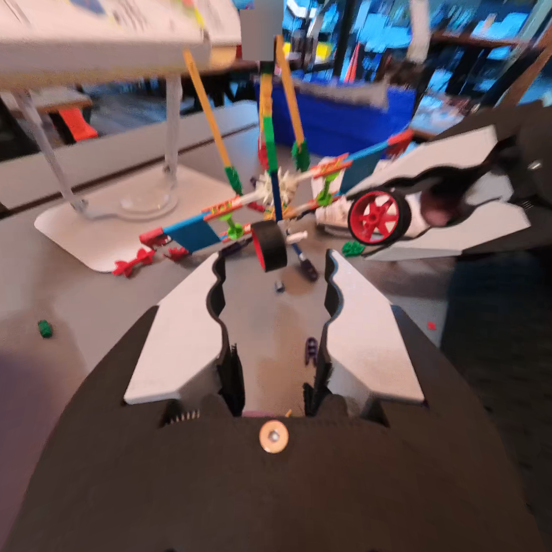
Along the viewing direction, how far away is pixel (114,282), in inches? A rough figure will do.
9

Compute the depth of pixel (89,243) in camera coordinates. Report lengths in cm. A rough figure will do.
27

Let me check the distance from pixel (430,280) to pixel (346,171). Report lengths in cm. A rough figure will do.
16

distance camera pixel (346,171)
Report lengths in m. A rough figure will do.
0.23

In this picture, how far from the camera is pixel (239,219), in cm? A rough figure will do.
33

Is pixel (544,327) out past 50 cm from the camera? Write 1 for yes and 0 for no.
0

